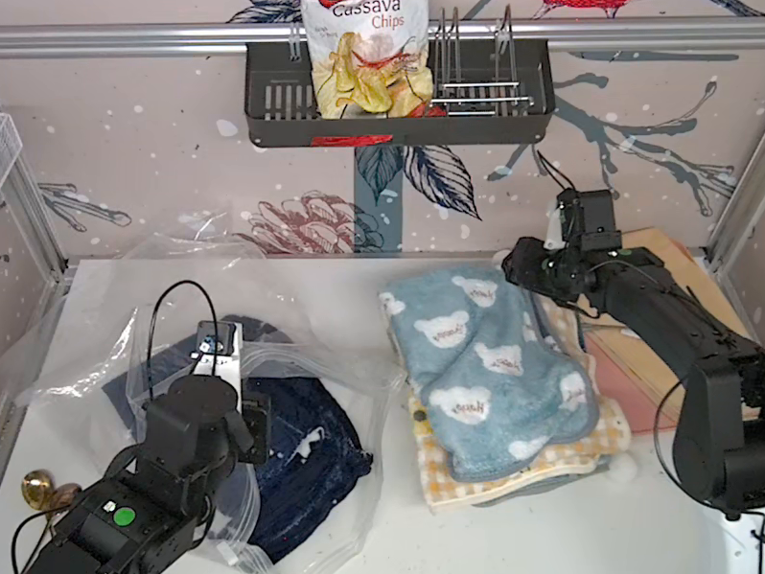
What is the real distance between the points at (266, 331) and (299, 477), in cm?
26.4
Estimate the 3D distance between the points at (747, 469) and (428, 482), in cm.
36.8
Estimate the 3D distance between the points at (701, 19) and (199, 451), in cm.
88.2
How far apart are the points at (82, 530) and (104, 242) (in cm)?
82.5
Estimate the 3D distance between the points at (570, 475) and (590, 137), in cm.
56.6
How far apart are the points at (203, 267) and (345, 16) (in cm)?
53.6
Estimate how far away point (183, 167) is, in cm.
114.7
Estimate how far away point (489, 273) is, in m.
1.03
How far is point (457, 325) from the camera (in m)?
0.95
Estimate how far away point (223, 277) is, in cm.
121.1
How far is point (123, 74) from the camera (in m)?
1.03
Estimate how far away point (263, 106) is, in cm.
95.1
